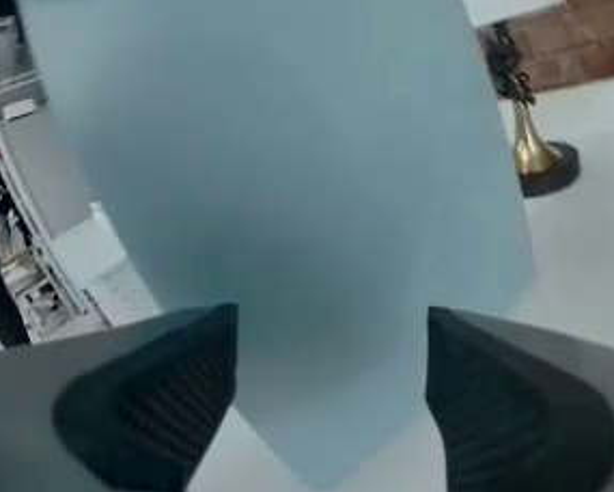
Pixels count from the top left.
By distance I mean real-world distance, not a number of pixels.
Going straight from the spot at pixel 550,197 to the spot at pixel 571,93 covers 19.5 centimetres.
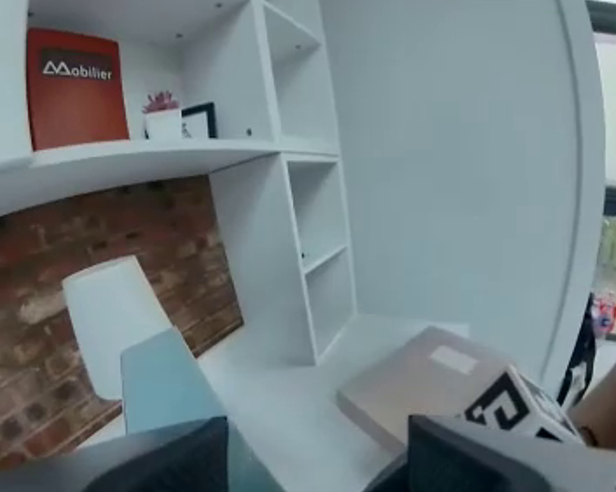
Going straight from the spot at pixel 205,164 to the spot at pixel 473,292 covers 77.8 centimetres.
